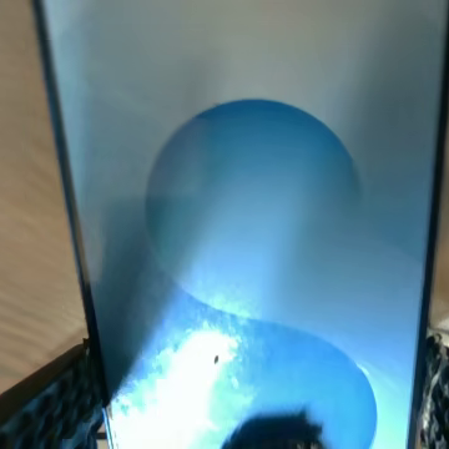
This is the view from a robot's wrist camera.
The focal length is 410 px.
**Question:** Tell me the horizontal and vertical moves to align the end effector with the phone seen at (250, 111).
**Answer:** Left: 0.1 inches, up: 2.3 inches

